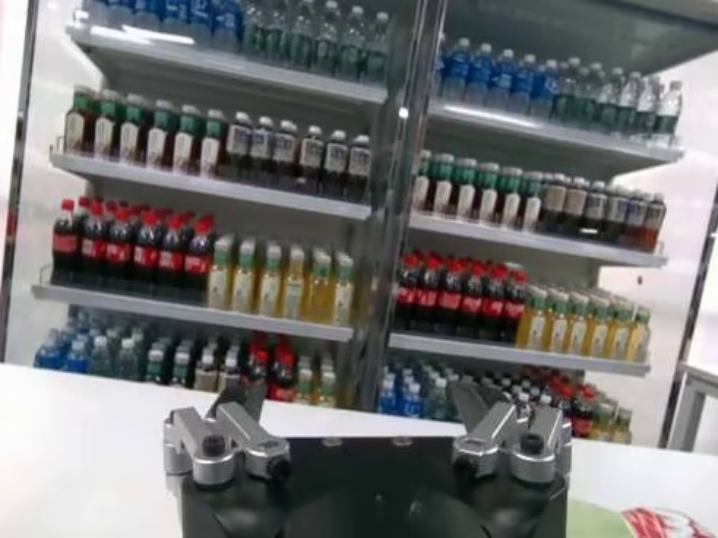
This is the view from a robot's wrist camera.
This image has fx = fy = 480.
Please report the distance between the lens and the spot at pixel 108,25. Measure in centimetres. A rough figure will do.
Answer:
Depth: 129 cm.
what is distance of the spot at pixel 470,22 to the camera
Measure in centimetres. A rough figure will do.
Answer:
About 154 cm.
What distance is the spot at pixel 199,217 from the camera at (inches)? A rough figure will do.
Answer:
That's 63 in.
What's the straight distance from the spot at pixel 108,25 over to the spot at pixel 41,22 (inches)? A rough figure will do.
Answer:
Looks like 7 in.
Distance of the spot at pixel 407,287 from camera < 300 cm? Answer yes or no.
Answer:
Yes.
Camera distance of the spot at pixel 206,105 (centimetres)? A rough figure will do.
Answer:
Roughly 158 cm from the viewpoint.
